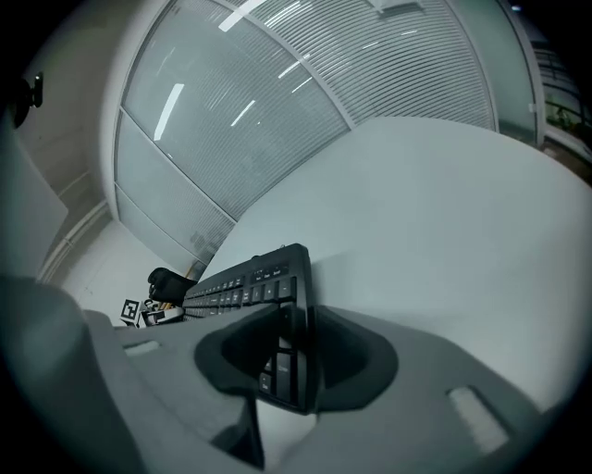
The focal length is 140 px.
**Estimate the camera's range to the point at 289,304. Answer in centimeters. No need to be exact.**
Around 10 centimeters

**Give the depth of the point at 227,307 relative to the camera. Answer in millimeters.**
Around 130 millimeters

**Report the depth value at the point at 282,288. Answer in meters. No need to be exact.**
Around 0.11 meters

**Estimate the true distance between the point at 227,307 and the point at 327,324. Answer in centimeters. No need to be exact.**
Around 11 centimeters

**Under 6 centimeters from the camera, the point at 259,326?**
No

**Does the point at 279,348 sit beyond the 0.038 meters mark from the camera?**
Yes

